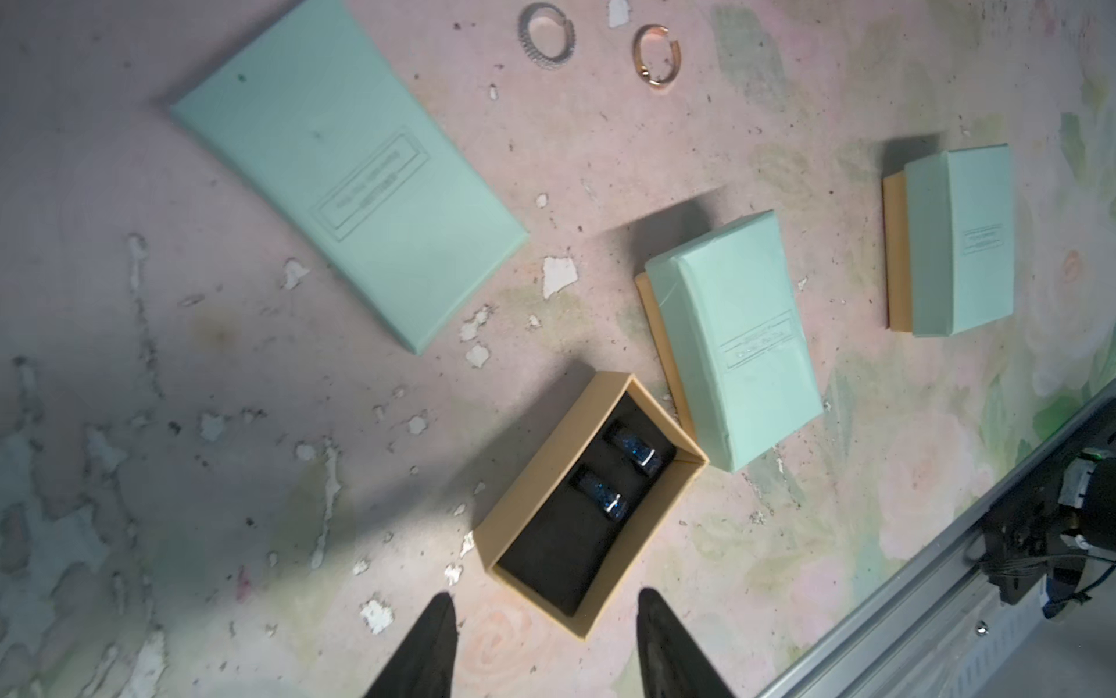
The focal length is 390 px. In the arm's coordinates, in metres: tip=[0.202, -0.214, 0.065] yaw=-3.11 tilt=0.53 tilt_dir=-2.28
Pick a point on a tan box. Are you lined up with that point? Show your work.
Tan box: pixel (552, 463)
Where the gripper would land: (506, 531)
Offset right in the image ~ 0.018 m
Offset up in the image ~ 0.017 m
Image right, in the arm's axes = (cos(yaw), sin(yaw)) = (cos(-3.11), sin(-3.11)) = (-1.000, -0.032)
Image up, in the arm's axes = (-sin(yaw), cos(yaw)) = (0.032, -1.000)
Move = offset right * image right + offset up * image up = 0.018 * (-1.000, -0.032) + 0.017 * (0.032, -1.000) = (-0.017, -0.018) m
Target = tip + move = (0.202, -0.214) + (-0.017, -0.018) = (0.185, -0.232) m
Length of the move = sqrt((-0.017)**2 + (-0.018)**2) = 0.025 m
Lined up (within 0.02 m)? 0.025 >= 0.02, so no
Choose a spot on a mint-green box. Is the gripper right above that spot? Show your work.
Mint-green box: pixel (722, 287)
Where the gripper would land: (506, 531)
Offset right in the image ~ 0.075 m
Offset up in the image ~ 0.075 m
Image right, in the arm's axes = (cos(yaw), sin(yaw)) = (cos(-3.11), sin(-3.11)) = (-1.000, -0.032)
Image up, in the arm's axes = (-sin(yaw), cos(yaw)) = (0.032, -1.000)
Move = offset right * image right + offset up * image up = 0.075 * (-1.000, -0.032) + 0.075 * (0.032, -1.000) = (-0.073, -0.077) m
Target = tip + move = (0.202, -0.214) + (-0.073, -0.077) = (0.129, -0.291) m
Length of the move = sqrt((-0.073)**2 + (-0.077)**2) = 0.106 m
Lined up (within 0.02 m)? 0.106 >= 0.02, so no
